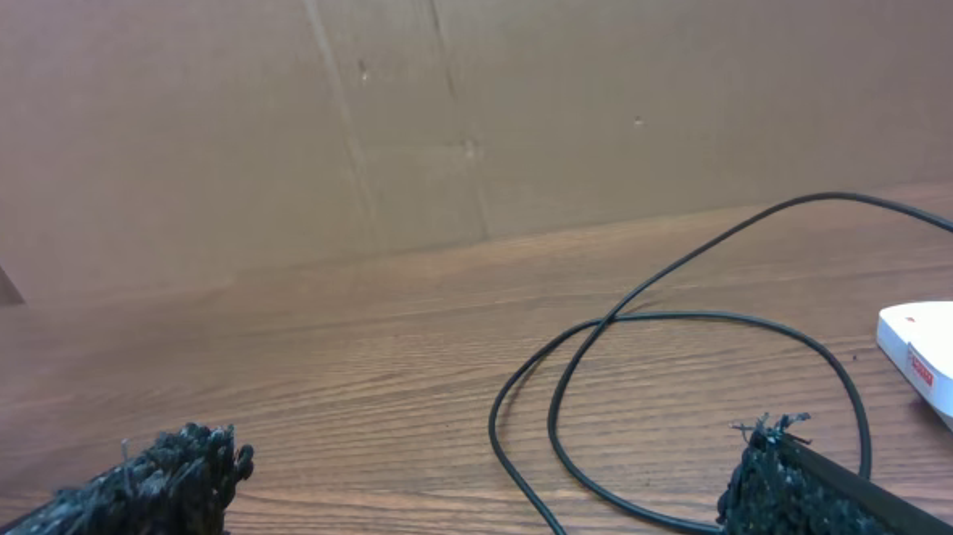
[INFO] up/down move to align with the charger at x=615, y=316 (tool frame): Down: 0.15 m
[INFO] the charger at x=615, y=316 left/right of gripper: Right
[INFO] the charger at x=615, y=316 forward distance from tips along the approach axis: 0.31 m
